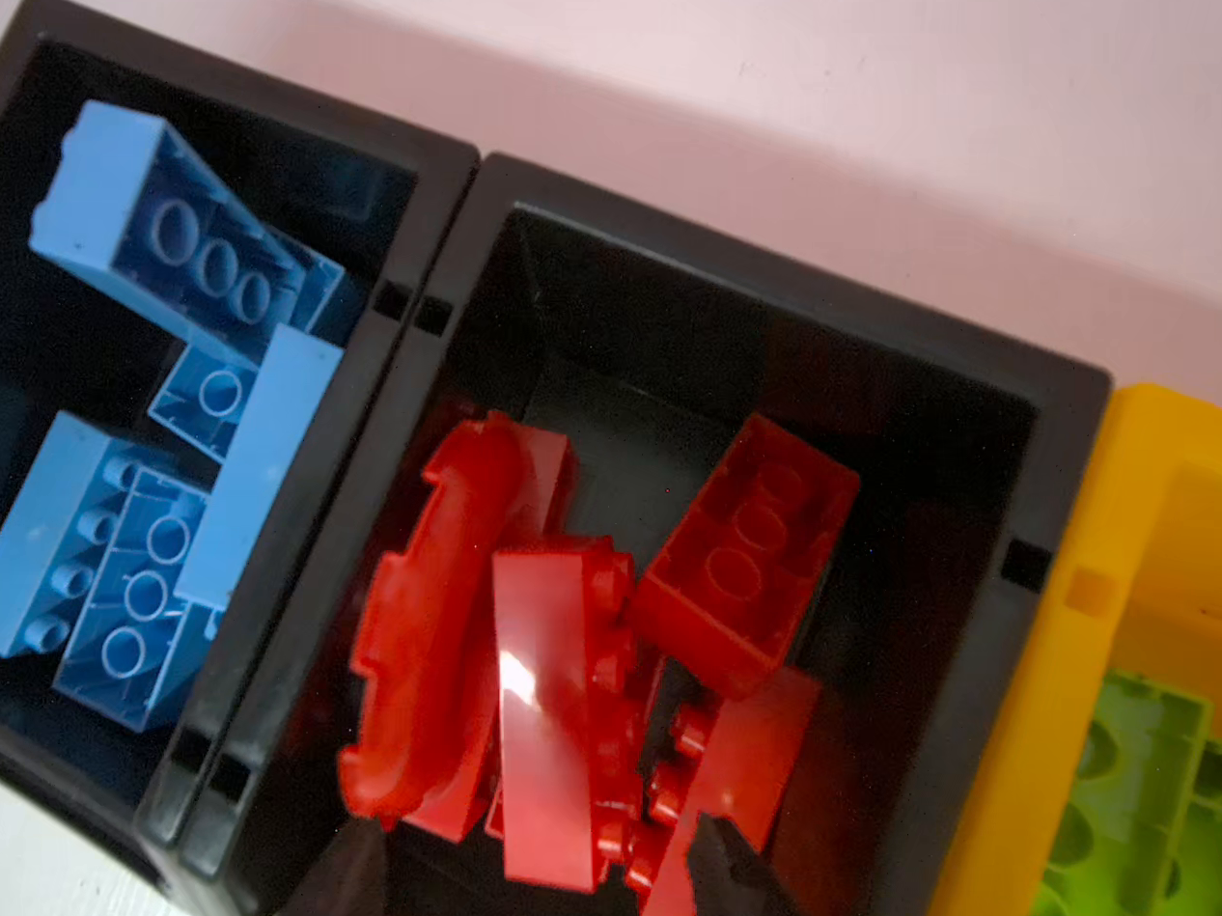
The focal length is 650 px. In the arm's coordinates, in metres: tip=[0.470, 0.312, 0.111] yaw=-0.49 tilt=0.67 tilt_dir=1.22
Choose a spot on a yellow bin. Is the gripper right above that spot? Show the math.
Yellow bin: pixel (1145, 530)
Where the gripper would land: (567, 786)
Gap right in the image ≈ 0.099 m
Gap up in the image ≈ 0.047 m
Image right, in the arm's axes = (cos(yaw), sin(yaw)) = (cos(-0.49), sin(-0.49)) = (0.882, -0.471)
Image up, in the arm's axes = (-sin(yaw), cos(yaw)) = (0.471, 0.882)
Move = gap right × image right + gap up × image up = 0.099 × (0.882, -0.471) + 0.047 × (0.471, 0.882) = (0.109, -0.005) m
Goal = tip + move = (0.470, 0.312) + (0.109, -0.005) = (0.579, 0.307) m
Distance to move = √(0.109² + (-0.005)²) = 0.109 m
Lined up (within 0.02 m)? 0.109 ≥ 0.02, so no
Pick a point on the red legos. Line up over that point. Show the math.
Red legos: pixel (440, 631)
Where the gripper would land: (567, 786)
Gap right in the image ≈ -0.025 m
Gap up in the image ≈ 0.031 m
Image right, in the arm's axes = (cos(yaw), sin(yaw)) = (cos(-0.49), sin(-0.49)) = (0.882, -0.471)
Image up, in the arm's axes = (-sin(yaw), cos(yaw)) = (0.471, 0.882)
Move = gap right × image right + gap up × image up = -0.025 × (0.882, -0.471) + 0.031 × (0.471, 0.882) = (-0.007, 0.039) m
Goal = tip + move = (0.470, 0.312) + (-0.007, 0.039) = (0.463, 0.351) m
Distance to move = √((-0.007)² + 0.039²) = 0.040 m
Lined up before the move (within 0.02 m)? 0.040 ≥ 0.02, so no
